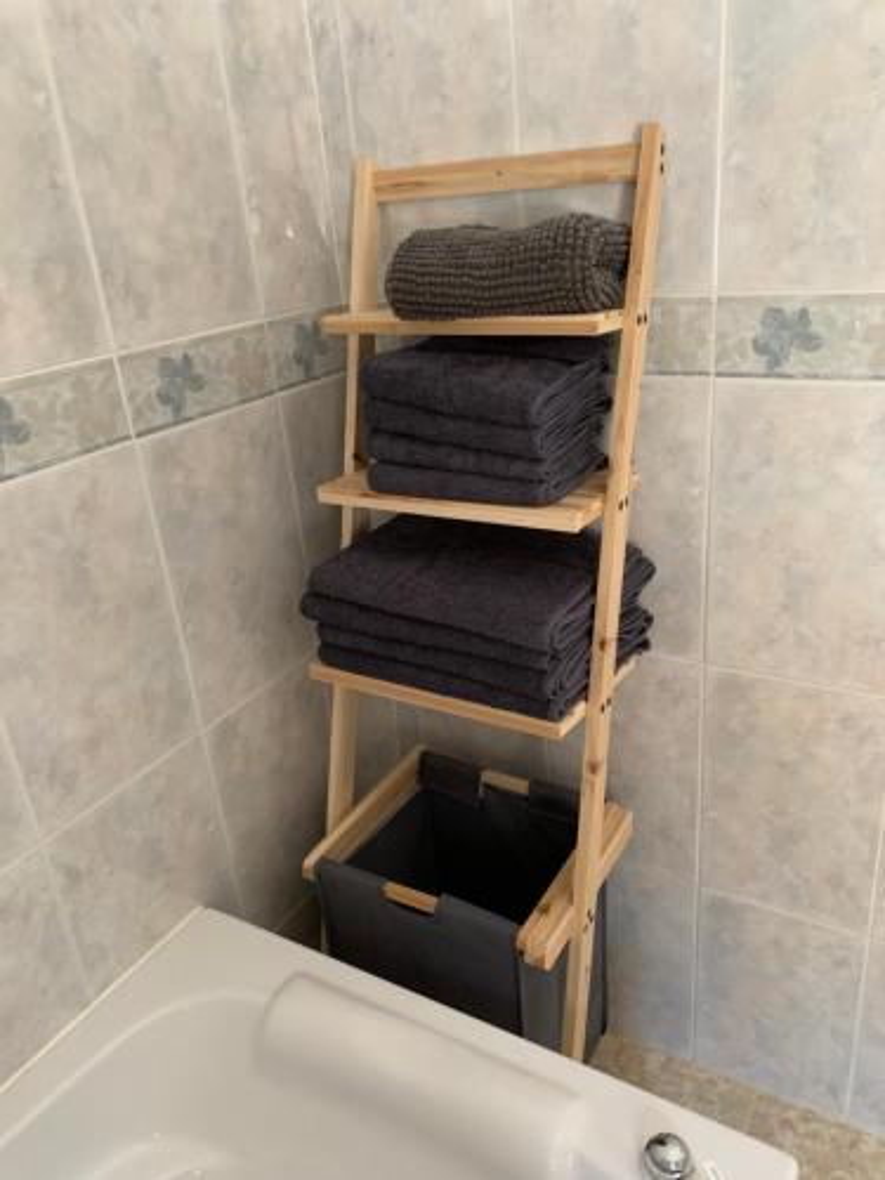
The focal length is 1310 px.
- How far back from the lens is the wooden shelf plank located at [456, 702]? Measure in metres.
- 1.89 m
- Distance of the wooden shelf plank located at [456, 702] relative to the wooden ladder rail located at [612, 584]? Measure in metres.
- 0.29 m
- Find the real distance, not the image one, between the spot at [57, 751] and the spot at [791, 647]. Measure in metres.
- 1.04 m
